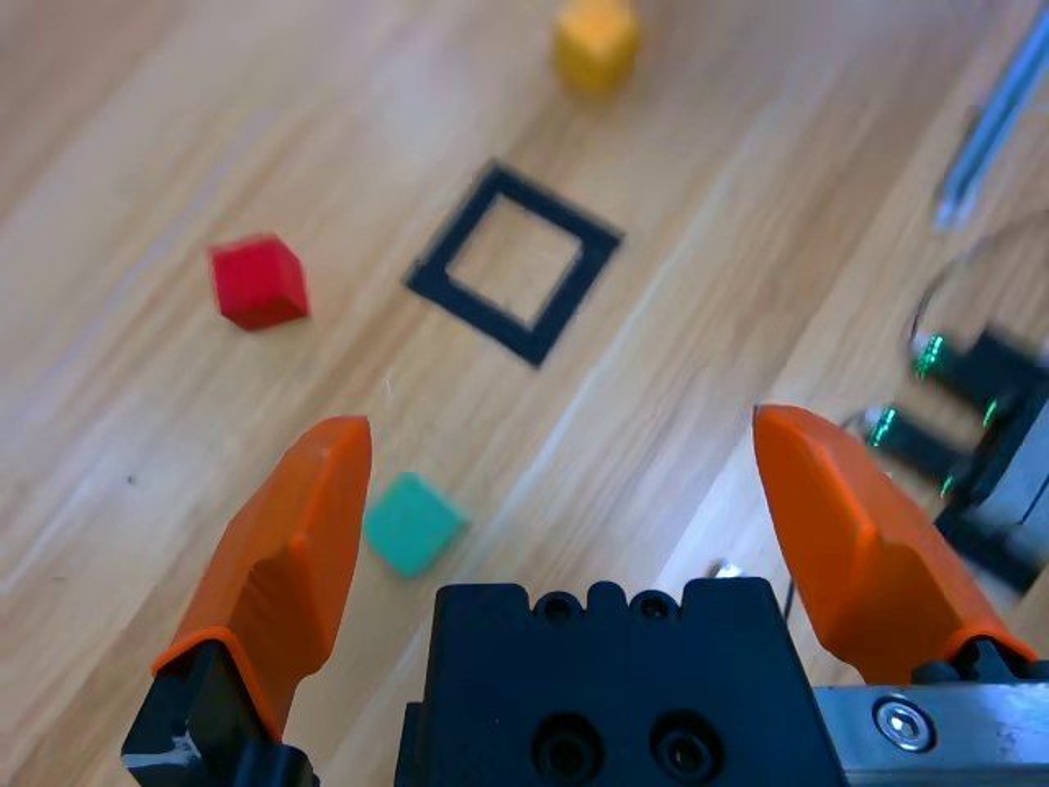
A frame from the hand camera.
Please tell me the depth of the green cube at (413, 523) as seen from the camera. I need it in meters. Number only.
0.325
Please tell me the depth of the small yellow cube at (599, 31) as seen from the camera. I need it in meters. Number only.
0.387
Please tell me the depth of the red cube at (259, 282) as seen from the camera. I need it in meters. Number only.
0.364
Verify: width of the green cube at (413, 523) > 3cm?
Yes
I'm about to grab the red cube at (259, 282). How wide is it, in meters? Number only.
0.052
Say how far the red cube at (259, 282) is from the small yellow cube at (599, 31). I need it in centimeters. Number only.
25.1
